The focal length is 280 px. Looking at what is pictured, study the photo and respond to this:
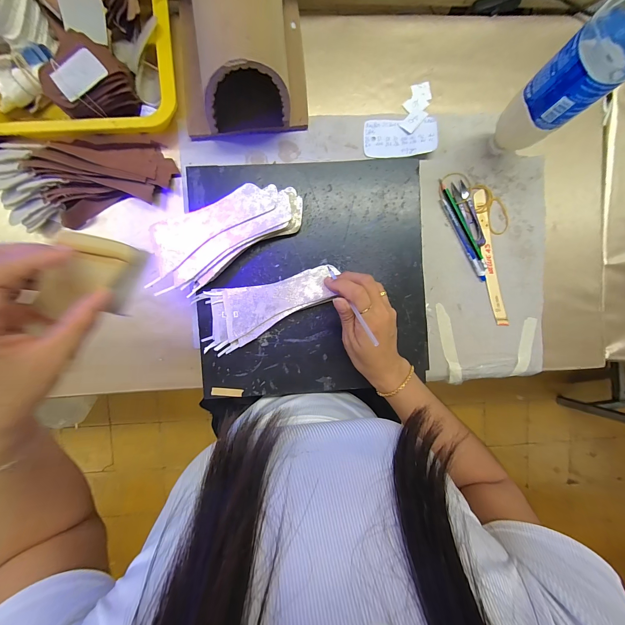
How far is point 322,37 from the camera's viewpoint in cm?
39.0

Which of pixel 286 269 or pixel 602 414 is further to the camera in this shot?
pixel 602 414

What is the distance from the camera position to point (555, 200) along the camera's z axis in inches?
16.37

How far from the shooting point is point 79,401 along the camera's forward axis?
2.029 feet

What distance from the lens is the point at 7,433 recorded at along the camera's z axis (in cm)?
18.4

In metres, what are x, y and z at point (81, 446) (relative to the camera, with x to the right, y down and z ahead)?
(-0.961, 0.556, 1.149)

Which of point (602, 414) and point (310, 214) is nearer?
point (310, 214)

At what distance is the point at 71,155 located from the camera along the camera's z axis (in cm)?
36.2

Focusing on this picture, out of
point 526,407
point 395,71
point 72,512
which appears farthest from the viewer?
point 526,407

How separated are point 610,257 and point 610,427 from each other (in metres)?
1.176

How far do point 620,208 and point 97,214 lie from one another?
793 millimetres

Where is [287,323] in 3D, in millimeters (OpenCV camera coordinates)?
(-33, 15, 371)

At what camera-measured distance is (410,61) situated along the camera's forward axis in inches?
15.64

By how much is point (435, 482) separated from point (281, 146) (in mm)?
433

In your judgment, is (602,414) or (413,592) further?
(602,414)

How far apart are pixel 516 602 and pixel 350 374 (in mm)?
241

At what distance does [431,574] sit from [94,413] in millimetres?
1364

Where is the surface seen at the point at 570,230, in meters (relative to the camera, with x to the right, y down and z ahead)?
(0.388, -0.123, 0.417)

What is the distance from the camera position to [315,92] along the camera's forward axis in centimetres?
39.3

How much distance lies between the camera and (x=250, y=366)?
372 mm

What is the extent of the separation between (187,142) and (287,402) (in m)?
0.390

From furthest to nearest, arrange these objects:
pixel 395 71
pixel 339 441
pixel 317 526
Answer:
pixel 395 71
pixel 339 441
pixel 317 526

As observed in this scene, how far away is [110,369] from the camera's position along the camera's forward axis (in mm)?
389
